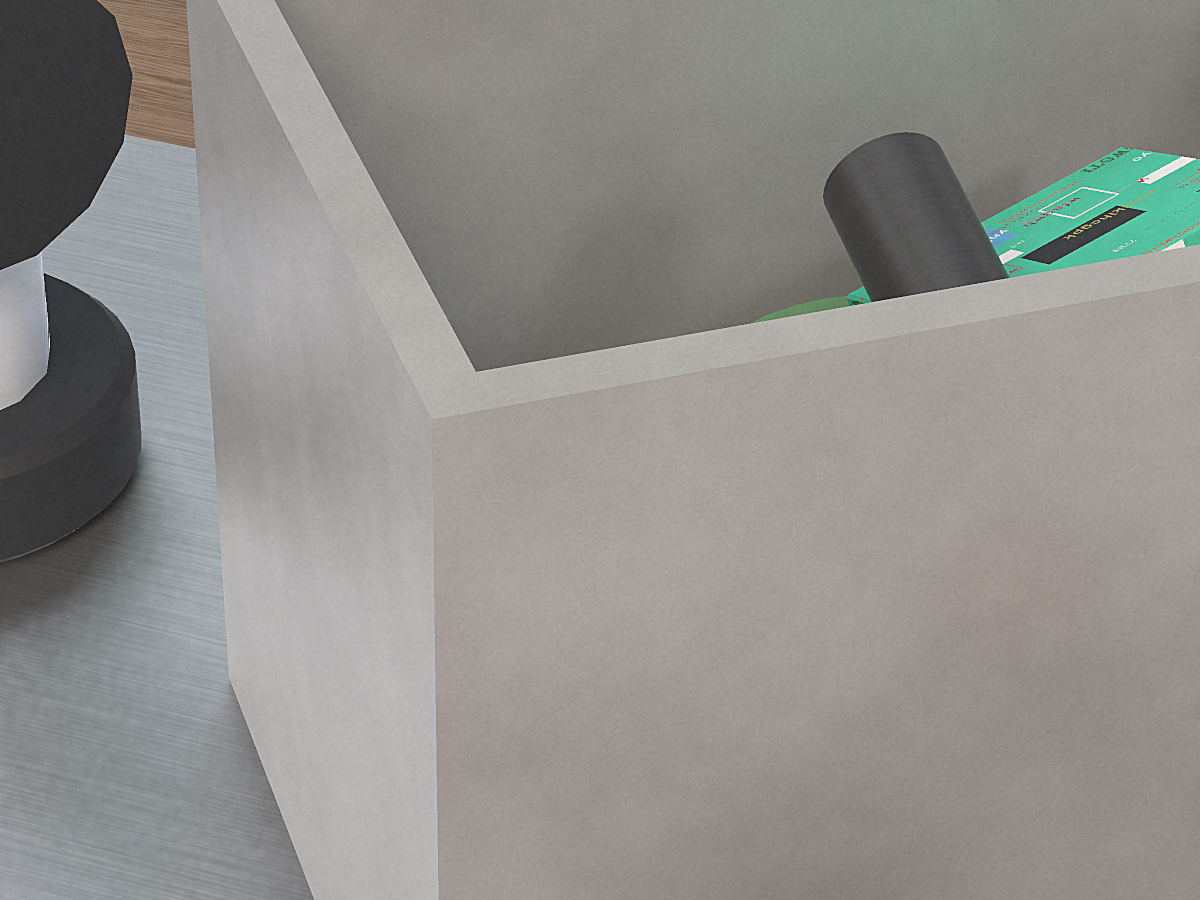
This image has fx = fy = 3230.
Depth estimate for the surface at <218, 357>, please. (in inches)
31.0
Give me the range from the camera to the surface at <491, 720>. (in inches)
24.7
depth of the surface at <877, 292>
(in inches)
27.7
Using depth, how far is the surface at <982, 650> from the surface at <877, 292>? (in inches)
3.5
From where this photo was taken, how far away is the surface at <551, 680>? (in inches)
24.6
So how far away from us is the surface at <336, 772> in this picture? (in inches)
28.9
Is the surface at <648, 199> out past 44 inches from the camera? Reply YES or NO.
NO
